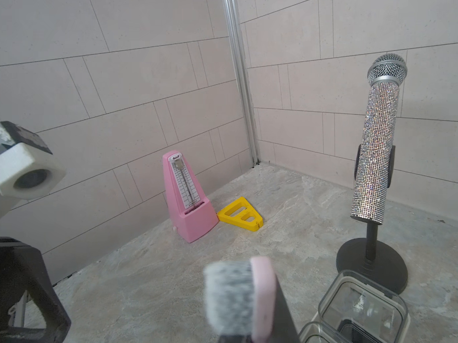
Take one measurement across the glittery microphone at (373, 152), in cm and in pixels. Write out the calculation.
Physical size ≈ 21.8 cm
Edges: (363, 220), (390, 53)
Size in the image = √((390 - 363)² + (220 - 53)²) = 169 px
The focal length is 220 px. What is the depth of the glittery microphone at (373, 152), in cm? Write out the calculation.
Distance = focal length · physical size / size in the image = 220 · 21.8 / 169 = 28.4 cm
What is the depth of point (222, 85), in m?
0.78
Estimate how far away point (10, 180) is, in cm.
15.5
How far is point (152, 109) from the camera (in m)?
0.65
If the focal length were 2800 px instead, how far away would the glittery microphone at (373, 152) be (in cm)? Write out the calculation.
Distance = focal length · physical size / size in the image = 2800 · 21.8 / 169 = 361.2 cm
